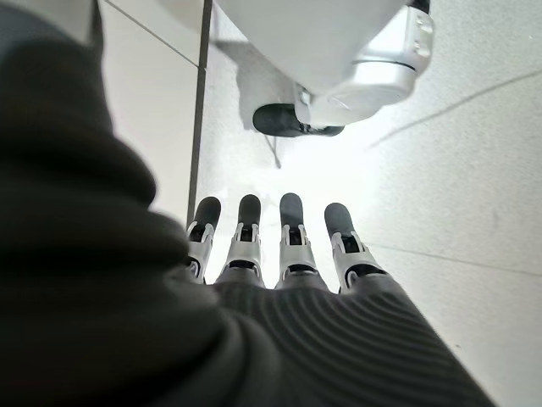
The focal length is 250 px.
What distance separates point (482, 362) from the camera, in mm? 483 millimeters, roughly.
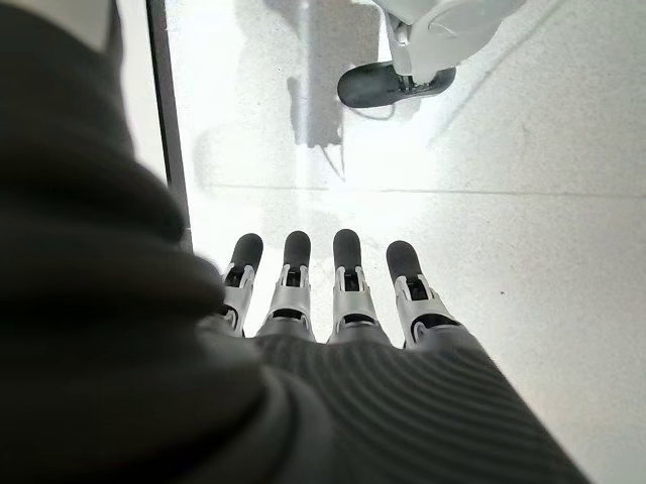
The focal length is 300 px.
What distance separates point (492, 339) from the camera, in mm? 536 millimeters, roughly.
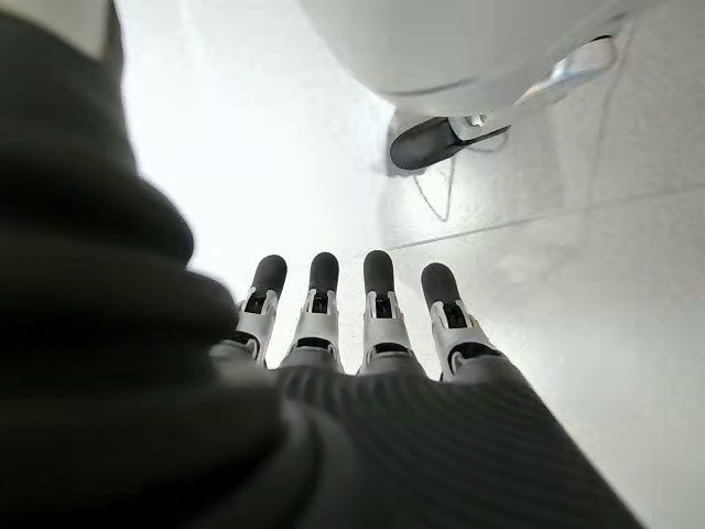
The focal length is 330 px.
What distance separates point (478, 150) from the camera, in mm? 450 millimeters, roughly.
